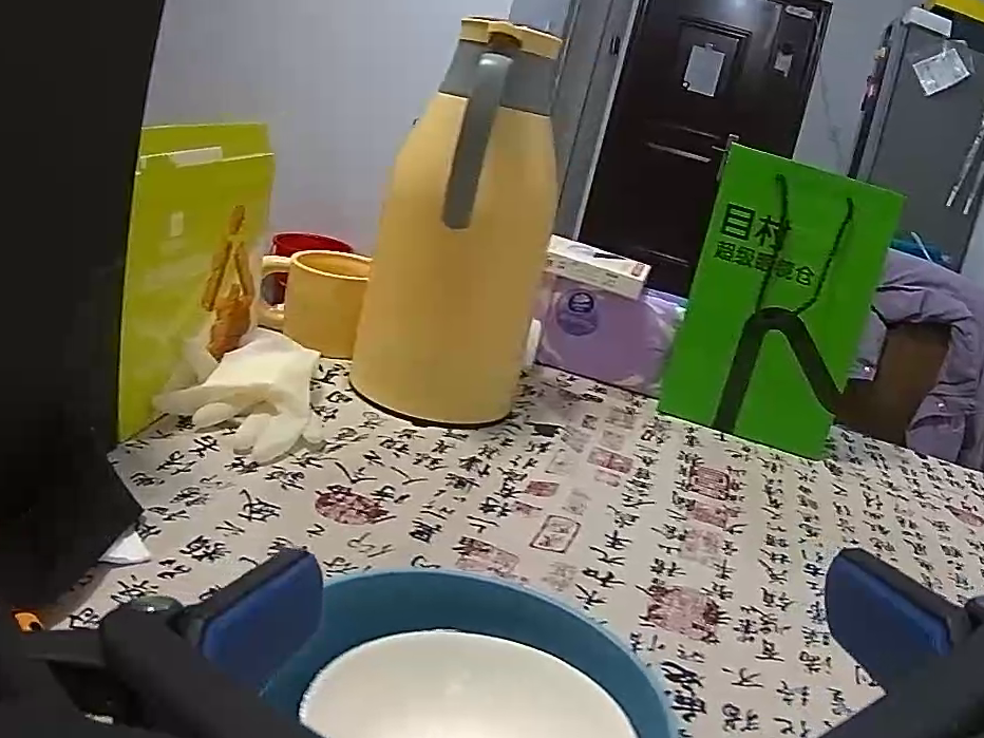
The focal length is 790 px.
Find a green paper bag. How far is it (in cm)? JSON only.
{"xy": [799, 238], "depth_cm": 72.9}
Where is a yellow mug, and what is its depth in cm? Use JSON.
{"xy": [318, 314], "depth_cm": 69.4}
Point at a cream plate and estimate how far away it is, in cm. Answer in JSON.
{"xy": [418, 700], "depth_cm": 26.5}
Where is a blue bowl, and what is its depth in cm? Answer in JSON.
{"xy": [377, 605], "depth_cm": 30.2}
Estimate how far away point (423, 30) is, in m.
2.853
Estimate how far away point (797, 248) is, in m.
0.731
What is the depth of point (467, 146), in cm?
53.0
